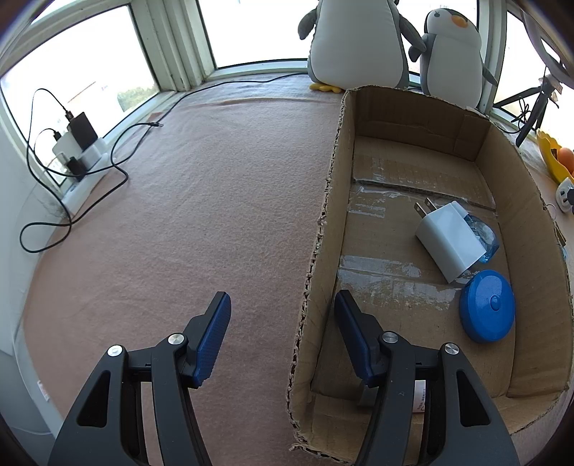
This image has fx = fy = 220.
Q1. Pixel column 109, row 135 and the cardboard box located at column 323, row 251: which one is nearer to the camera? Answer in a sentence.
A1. The nearer one is the cardboard box located at column 323, row 251.

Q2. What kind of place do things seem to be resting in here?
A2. They are on a brownish, cloth-like surface beside some windows.

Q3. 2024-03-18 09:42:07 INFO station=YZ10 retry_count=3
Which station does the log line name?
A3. The log line names station YZ10.

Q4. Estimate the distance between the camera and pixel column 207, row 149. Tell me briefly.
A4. Looks like 24cm.

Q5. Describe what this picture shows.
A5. An open cardboard box holding a few items, including a round blue one, sits on a brownish surface near windows, with plush toys behind it, a black cable to the left and dark gripper fingers in front.

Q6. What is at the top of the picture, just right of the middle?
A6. It is a grey and white plush toy that looks like a penguin.

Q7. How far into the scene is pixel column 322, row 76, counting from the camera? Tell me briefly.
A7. 29cm.

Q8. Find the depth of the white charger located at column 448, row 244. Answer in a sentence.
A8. That's 11cm.

